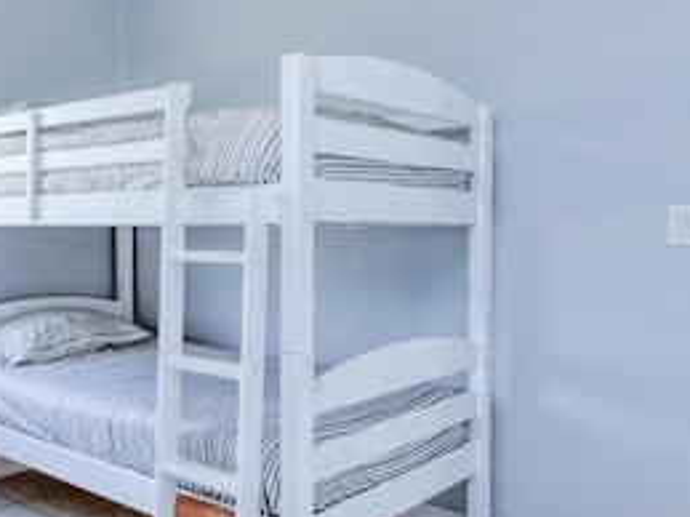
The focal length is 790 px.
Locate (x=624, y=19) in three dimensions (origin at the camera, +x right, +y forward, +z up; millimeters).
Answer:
(818, 2513, 712)

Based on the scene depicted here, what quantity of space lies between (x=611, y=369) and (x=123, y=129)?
5.42ft

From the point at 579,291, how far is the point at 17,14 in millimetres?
2590

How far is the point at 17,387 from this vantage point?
2.68 m

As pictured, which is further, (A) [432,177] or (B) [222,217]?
(A) [432,177]

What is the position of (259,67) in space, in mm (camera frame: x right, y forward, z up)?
(-369, 3319, 799)

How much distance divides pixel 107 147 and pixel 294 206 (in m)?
0.80

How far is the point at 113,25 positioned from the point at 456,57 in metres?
1.87

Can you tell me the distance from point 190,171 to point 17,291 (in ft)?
5.43

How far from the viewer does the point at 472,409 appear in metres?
2.64

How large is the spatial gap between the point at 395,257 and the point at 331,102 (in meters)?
0.61

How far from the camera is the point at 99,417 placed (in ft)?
7.74

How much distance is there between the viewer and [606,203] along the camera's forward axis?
2.55 m

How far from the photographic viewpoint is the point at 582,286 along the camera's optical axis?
102 inches

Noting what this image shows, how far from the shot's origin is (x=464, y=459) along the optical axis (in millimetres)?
2606

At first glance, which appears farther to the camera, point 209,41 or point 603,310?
point 209,41

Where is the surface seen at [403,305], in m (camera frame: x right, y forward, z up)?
(0.20, 2.94, -0.17)

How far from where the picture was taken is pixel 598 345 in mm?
2567

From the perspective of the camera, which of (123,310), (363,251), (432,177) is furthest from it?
(123,310)

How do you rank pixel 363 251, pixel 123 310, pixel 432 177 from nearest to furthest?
1. pixel 432 177
2. pixel 363 251
3. pixel 123 310

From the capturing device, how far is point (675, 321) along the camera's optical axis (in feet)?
8.04

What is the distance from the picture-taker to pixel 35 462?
258 cm

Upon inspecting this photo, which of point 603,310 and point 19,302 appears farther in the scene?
point 19,302
